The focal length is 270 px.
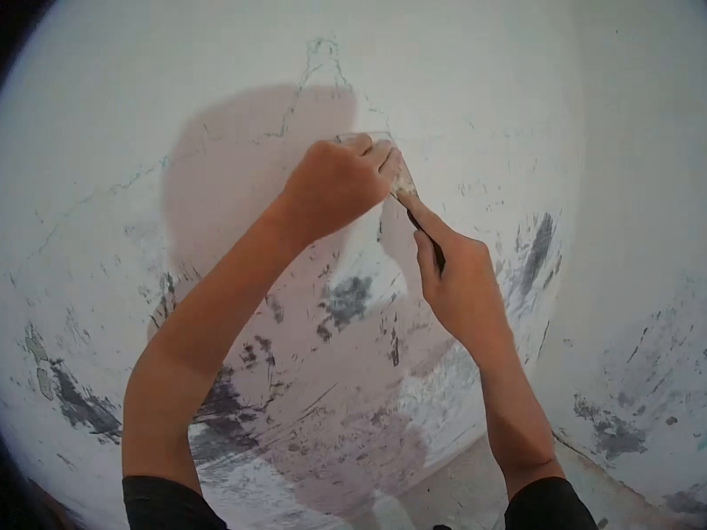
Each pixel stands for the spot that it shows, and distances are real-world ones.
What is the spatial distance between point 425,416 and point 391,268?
1.701 feet

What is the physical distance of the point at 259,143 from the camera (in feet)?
0.855

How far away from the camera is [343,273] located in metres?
0.373

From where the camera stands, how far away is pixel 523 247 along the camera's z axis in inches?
22.67

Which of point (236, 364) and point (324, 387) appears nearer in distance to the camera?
point (236, 364)

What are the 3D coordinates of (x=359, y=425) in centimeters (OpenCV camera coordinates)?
(0.6, 36.4, 54.3)

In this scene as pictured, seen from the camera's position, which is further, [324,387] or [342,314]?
[324,387]

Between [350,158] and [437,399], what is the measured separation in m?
0.668

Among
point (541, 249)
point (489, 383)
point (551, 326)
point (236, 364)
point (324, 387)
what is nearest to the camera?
point (489, 383)

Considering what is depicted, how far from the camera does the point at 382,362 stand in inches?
19.11

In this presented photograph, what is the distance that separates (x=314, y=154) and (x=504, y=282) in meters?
0.559

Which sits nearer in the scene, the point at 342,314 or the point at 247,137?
the point at 247,137

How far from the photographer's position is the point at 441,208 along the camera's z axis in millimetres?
406

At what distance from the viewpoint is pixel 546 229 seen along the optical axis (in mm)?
609

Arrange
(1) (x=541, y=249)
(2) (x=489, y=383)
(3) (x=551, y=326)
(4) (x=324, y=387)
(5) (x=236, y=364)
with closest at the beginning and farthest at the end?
(2) (x=489, y=383) → (5) (x=236, y=364) → (4) (x=324, y=387) → (1) (x=541, y=249) → (3) (x=551, y=326)

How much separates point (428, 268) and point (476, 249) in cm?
4.7

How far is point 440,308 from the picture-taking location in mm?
233

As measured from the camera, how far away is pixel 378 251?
0.383 metres

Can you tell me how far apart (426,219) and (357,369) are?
1.058 feet

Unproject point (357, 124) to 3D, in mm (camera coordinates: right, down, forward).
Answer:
(1, -167, 294)

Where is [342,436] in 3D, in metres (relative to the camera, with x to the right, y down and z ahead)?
(-0.034, 0.390, 0.532)

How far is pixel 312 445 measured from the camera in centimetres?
49.5

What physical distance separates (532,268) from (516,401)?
560 millimetres
